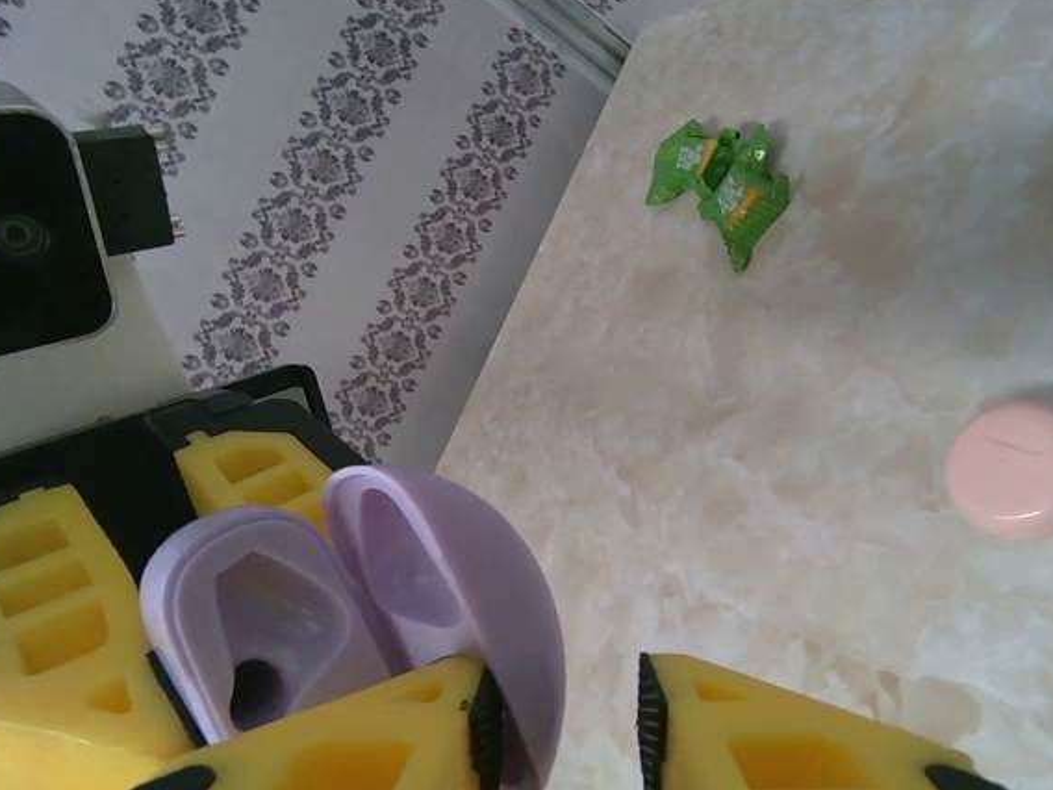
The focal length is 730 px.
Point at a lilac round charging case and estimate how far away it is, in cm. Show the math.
Position in the image: (275, 620)
Edge pixels: (146, 567), (564, 664)
Size in the image = sqrt((564 - 146)**2 + (664 - 567)**2) = 429 px
Actual size ~ 5.0 cm
Distance = focal length * actual size / size in the image = 730 * 5.0 / 429 = 8.5 cm
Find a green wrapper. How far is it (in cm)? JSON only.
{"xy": [751, 197], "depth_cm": 42.7}
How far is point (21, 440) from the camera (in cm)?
14.0
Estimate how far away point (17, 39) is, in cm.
54.3
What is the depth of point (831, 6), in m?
0.470
